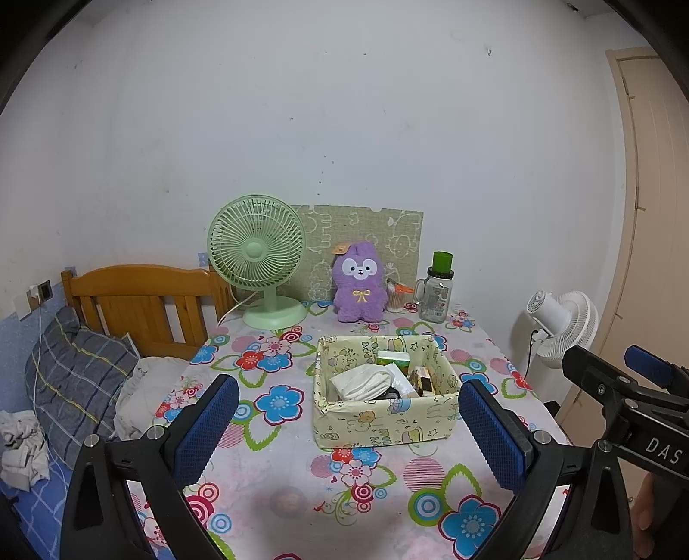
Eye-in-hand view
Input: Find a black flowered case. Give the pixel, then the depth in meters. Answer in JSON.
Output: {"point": null, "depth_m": null}
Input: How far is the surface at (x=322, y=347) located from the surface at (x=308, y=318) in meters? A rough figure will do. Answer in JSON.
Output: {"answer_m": 0.30}
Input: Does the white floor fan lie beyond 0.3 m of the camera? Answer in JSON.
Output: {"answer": true}
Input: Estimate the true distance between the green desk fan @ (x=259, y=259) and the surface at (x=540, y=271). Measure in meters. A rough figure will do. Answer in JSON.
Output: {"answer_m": 0.96}
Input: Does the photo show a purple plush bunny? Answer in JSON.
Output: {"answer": true}
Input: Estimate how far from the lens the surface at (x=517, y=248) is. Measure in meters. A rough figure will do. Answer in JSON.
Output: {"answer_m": 0.78}
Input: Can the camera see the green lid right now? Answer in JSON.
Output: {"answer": true}
